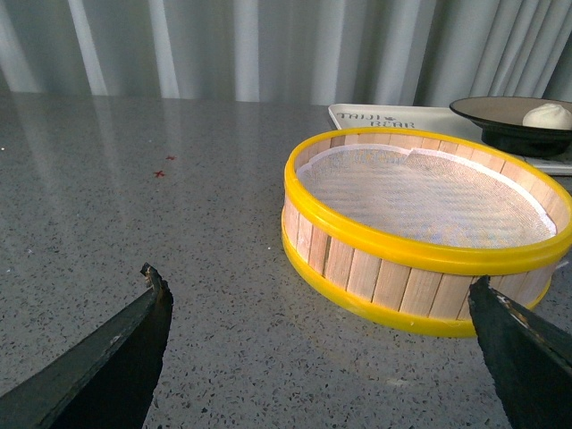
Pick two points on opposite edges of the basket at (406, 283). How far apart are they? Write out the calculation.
True size: about 18.2 cm
Edges: (285, 197), (555, 265)
Size in the image = sqrt((555 - 285)^2 + (265 - 197)^2) = 278 px
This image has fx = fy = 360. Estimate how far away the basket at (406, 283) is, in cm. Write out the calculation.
Distance = focal length * true size / size in the image = 360 * 18.2 / 278 = 23.6 cm
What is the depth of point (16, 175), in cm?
40.0
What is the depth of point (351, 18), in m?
0.628
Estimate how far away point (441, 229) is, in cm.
29.0
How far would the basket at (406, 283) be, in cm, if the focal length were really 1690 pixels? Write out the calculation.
Distance = focal length * true size / size in the image = 1690 * 18.2 / 278 = 110.6 cm
